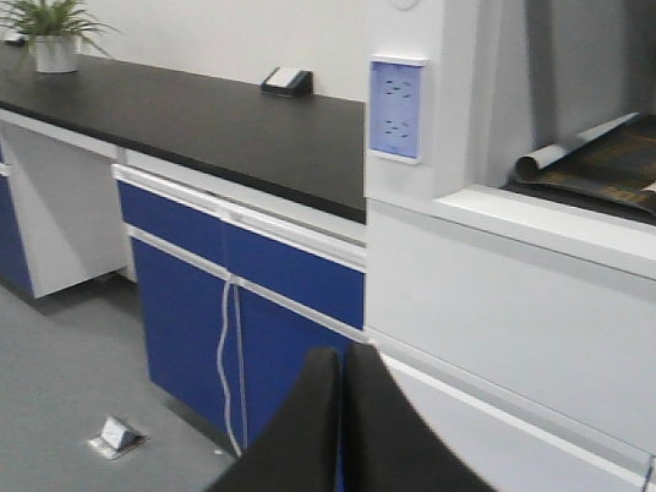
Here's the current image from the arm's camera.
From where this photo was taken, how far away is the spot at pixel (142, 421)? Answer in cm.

165 centimeters

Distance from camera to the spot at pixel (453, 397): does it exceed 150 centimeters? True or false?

false

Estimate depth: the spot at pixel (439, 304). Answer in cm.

74 centimeters

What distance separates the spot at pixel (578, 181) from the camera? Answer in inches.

31 inches

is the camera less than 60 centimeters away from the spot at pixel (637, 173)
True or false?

false

